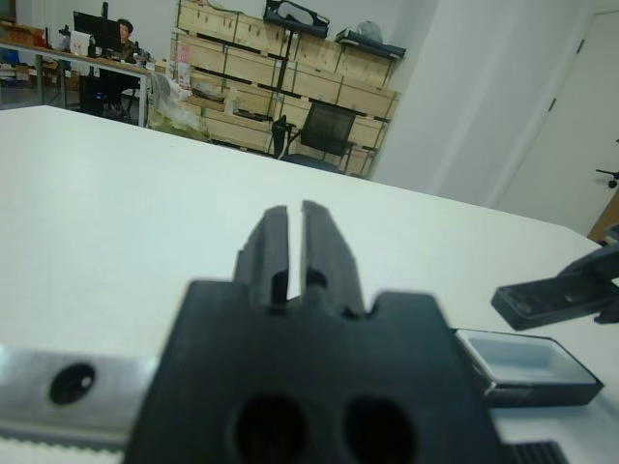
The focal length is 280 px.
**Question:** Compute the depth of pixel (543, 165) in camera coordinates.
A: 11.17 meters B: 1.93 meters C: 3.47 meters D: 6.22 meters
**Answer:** B

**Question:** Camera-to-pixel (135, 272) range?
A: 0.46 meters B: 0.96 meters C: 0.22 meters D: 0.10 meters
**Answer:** C

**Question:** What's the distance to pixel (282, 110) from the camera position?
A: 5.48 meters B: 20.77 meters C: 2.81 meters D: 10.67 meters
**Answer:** C

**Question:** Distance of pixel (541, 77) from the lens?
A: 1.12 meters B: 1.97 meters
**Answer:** B

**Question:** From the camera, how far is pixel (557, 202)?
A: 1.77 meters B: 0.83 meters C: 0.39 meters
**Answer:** A

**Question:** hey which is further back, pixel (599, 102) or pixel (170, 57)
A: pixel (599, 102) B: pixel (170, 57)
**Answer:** B

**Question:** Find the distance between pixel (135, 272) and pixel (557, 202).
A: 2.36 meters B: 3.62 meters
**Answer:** A

